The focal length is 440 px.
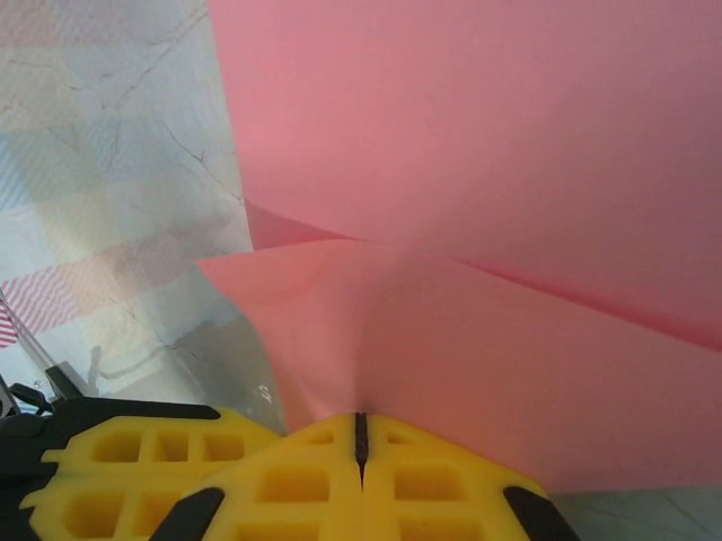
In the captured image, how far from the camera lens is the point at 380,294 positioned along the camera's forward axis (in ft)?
0.249

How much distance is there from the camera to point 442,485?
71 millimetres

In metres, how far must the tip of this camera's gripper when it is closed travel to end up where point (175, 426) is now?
0.051

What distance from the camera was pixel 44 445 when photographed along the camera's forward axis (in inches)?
3.87

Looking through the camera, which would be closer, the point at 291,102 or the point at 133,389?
the point at 291,102

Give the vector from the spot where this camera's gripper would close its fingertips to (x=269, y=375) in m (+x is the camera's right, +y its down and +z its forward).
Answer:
(-0.024, -0.008, 0.025)

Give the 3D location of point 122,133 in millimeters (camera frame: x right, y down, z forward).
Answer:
(-65, -39, 123)

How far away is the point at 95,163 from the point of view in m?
0.147

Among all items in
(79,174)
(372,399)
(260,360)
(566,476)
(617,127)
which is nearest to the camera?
(617,127)

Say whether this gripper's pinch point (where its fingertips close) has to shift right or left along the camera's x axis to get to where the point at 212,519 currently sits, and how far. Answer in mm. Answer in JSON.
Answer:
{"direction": "left", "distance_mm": 20}

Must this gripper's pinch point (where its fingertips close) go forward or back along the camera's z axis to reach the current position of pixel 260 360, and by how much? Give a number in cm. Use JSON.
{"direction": "forward", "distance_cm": 2.5}

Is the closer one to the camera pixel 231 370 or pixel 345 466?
pixel 345 466

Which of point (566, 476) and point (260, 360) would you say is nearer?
point (566, 476)

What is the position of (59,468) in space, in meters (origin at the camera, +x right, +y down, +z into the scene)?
(-0.063, 0.042, 0.093)

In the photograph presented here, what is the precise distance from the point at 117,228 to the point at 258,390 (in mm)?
80

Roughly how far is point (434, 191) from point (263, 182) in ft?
0.129

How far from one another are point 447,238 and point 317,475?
43mm

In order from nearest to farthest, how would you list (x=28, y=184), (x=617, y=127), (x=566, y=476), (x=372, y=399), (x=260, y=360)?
(x=617, y=127) → (x=566, y=476) → (x=372, y=399) → (x=260, y=360) → (x=28, y=184)

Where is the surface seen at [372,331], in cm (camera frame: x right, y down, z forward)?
(0.3, 1.1, 8.1)

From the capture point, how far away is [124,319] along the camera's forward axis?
0.638 feet

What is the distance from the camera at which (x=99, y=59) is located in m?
0.115

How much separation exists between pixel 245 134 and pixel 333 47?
29mm

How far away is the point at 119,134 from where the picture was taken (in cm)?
12.5

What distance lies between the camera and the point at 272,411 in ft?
0.411

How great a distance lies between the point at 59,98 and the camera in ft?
0.482

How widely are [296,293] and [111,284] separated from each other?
0.432 ft

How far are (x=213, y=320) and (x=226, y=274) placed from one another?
25mm
